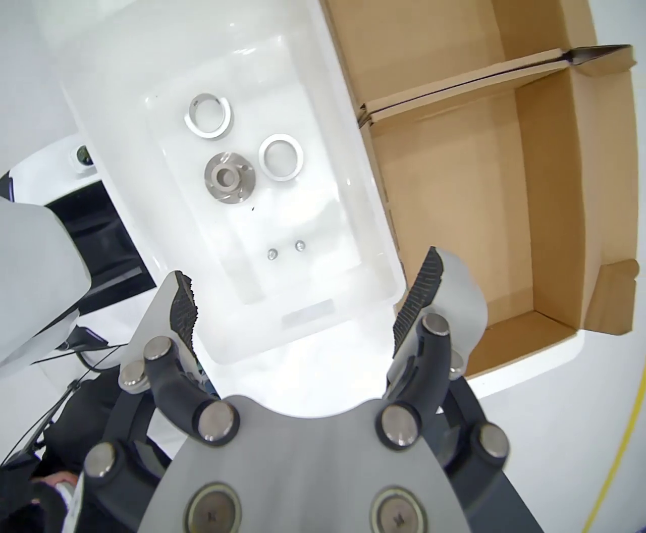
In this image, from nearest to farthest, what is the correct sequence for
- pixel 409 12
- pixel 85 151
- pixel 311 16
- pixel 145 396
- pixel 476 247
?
pixel 145 396
pixel 311 16
pixel 409 12
pixel 476 247
pixel 85 151

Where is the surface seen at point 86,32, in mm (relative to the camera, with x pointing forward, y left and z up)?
(206, 210, 215)

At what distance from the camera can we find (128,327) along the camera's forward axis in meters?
0.69

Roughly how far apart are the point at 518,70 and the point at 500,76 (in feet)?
0.06

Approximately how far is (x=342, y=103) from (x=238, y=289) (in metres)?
0.24

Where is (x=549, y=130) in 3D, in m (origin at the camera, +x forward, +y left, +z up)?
(0.241, -0.265, 0.140)

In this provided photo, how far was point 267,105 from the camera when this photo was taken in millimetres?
259

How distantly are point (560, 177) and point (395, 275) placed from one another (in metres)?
0.23

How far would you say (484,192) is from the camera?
29.2cm

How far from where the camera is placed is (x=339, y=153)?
0.893 ft

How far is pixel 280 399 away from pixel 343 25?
0.48m

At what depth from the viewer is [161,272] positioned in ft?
0.71

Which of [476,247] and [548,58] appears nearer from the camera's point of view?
[548,58]

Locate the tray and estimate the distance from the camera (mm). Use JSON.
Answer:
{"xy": [332, 212], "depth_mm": 293}

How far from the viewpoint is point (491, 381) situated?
1.236ft

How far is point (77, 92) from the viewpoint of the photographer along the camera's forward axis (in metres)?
0.18

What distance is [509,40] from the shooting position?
23.9 cm

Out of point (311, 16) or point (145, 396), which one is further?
point (311, 16)
